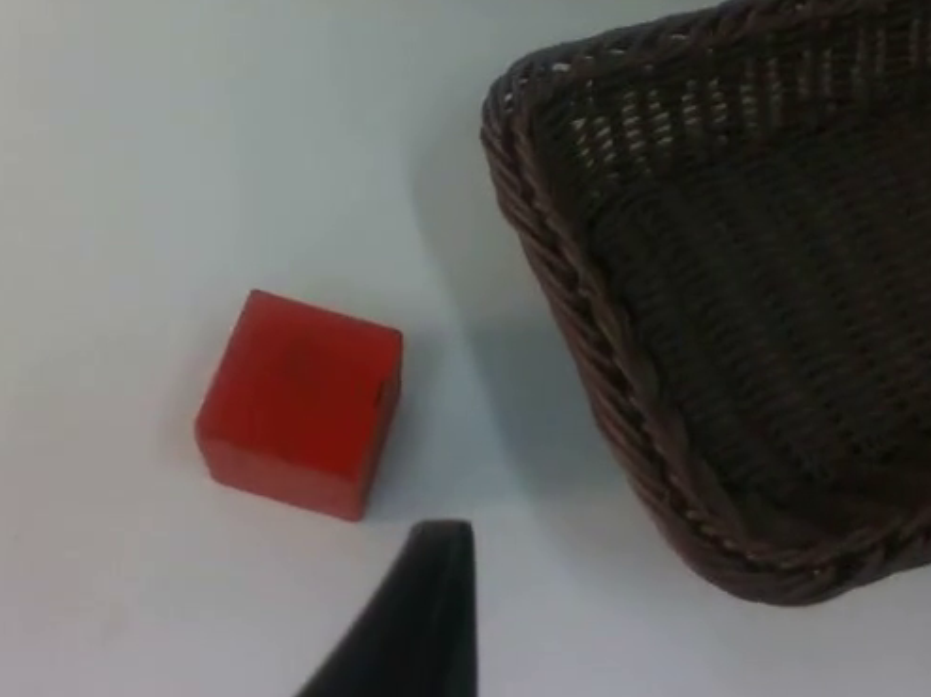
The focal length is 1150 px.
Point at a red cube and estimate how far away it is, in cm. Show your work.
Position in the image: (298, 409)
Edge pixels: (271, 496), (326, 312)
Size in the image = sqrt((326 - 271)^2 + (496 - 312)^2) = 192 px
Physical size ≈ 6.1 cm
Depth = focal length * physical size / size in the image = 1150 * 6.1 / 192 = 36.5 cm
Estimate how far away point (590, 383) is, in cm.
33.4
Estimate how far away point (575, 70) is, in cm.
38.6
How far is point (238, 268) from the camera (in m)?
0.406
